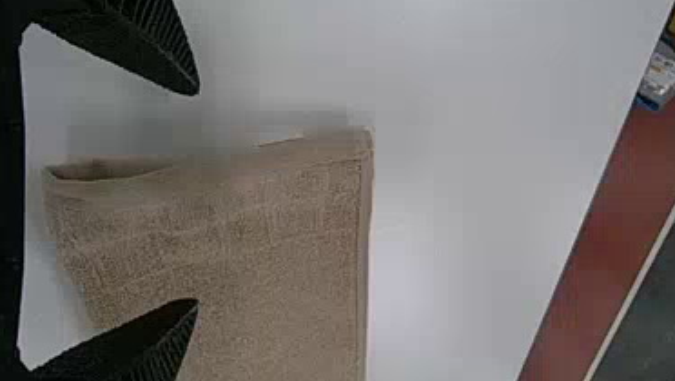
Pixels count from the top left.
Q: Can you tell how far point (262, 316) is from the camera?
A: 275 mm.
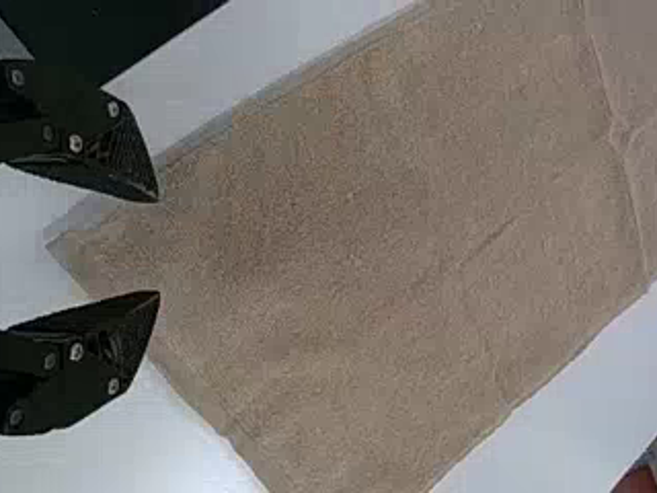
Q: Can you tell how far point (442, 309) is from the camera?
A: 345 mm.
